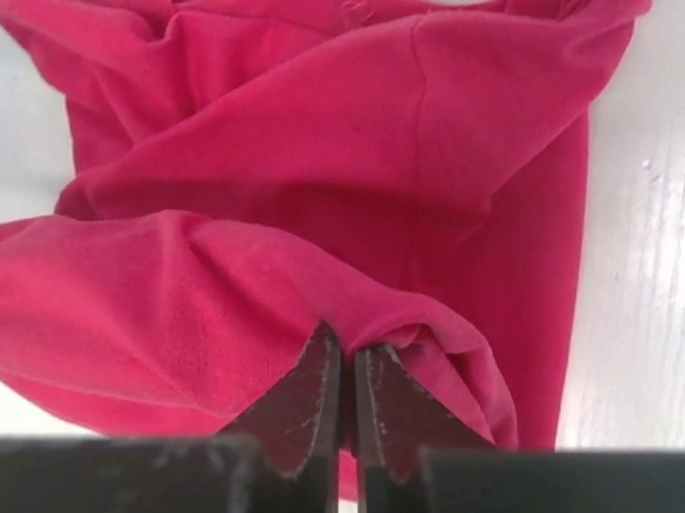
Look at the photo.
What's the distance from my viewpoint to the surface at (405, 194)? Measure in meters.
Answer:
0.231 meters, roughly.
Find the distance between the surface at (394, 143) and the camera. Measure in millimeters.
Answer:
The surface at (394, 143) sits about 223 millimeters away.
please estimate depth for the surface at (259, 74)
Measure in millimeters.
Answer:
Estimated at 257 millimeters.
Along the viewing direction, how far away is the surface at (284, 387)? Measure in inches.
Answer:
The surface at (284, 387) sits about 3.9 inches away.
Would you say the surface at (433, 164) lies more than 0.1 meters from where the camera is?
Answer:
Yes.
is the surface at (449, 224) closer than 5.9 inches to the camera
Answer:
No.
